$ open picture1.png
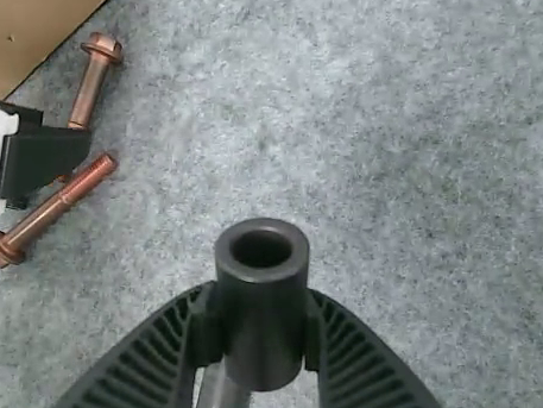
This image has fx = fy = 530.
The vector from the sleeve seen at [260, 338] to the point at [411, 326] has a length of 102 millimetres.
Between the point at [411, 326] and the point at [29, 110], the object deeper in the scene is the point at [29, 110].
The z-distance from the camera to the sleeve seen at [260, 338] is 116 millimetres.
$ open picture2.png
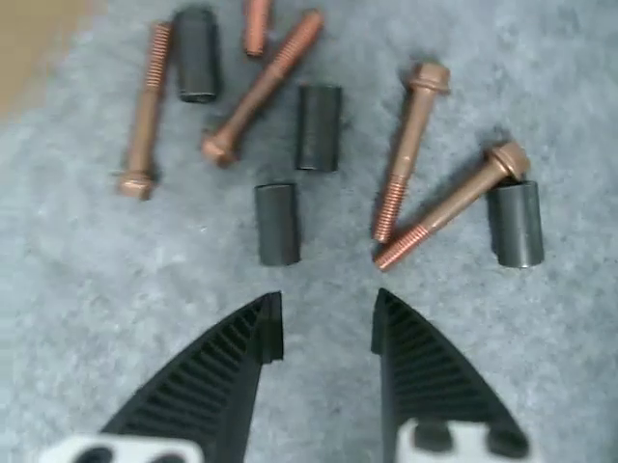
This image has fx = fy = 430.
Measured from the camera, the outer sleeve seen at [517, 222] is 177 millimetres away.
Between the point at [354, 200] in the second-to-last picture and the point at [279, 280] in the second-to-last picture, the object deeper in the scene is the point at [354, 200] in the second-to-last picture.
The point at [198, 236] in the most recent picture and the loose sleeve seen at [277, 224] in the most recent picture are 41 millimetres apart.
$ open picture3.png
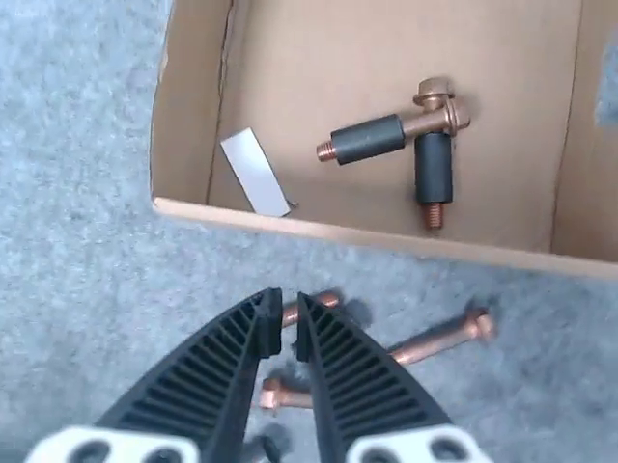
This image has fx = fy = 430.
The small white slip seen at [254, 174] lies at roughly 232 millimetres from the camera.
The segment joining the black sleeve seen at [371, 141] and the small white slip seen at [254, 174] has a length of 65 millimetres.
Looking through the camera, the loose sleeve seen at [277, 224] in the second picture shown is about 184 millimetres away.
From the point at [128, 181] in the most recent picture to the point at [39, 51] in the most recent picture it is 90 millimetres.
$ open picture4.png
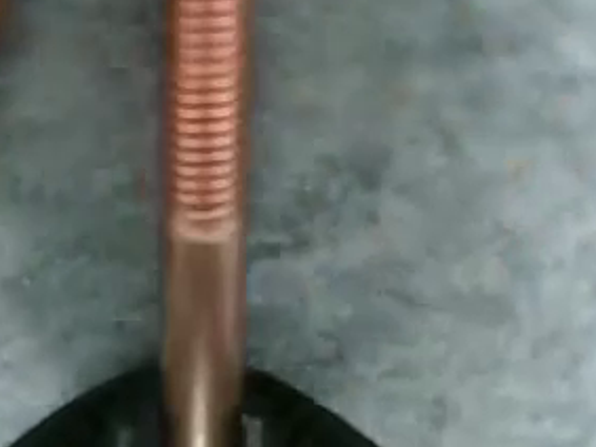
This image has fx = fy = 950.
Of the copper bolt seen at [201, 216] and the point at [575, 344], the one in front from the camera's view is the copper bolt seen at [201, 216].
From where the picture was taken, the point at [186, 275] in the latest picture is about 100 millimetres away.
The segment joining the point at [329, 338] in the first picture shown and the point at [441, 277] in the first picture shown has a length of 103 millimetres.
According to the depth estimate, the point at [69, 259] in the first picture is 260 millimetres from the camera.
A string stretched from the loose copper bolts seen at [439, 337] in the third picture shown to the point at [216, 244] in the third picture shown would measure 125 millimetres.
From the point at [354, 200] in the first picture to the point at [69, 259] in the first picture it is 139 millimetres.
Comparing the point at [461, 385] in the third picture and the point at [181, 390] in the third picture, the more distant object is the point at [461, 385] in the third picture.
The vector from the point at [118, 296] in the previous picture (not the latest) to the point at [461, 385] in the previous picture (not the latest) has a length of 185 millimetres.
